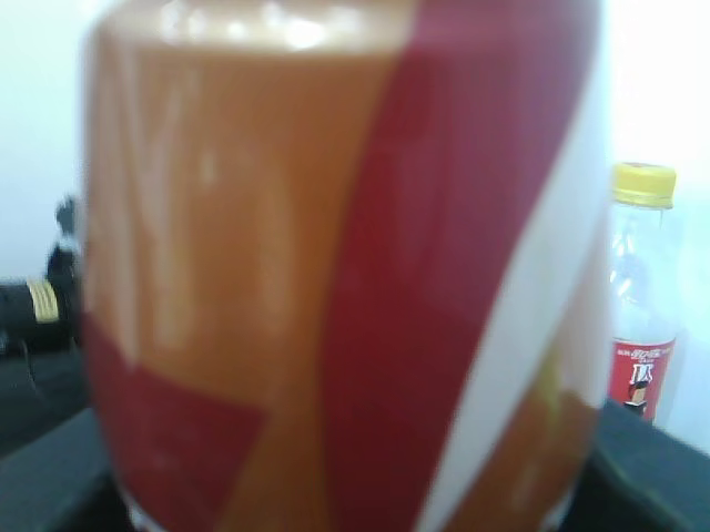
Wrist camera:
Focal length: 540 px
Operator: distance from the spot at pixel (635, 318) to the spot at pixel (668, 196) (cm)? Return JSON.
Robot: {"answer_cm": 4.7}
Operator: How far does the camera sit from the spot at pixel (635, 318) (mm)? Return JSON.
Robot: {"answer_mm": 208}
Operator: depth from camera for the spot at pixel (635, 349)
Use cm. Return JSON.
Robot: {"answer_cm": 20.4}
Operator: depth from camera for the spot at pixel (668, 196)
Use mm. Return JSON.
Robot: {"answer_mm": 198}
